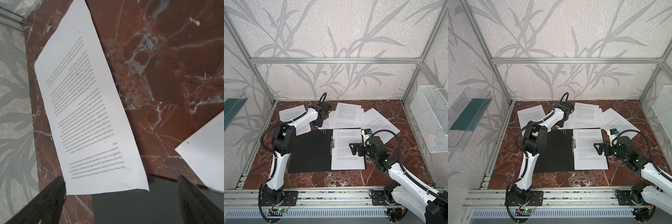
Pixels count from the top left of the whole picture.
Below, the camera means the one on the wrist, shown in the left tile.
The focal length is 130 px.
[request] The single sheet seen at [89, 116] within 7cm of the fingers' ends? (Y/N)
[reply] N
